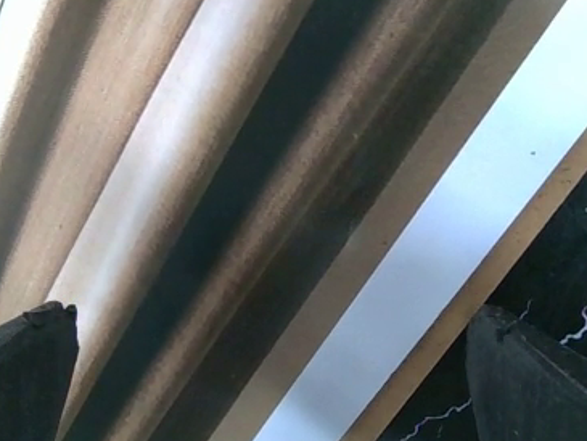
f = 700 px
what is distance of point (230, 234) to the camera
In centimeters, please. 16.8
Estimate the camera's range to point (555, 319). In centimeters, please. 14.5
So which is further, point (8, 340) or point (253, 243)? point (253, 243)
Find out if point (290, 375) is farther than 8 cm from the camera Yep.
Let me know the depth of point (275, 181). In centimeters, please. 16.1
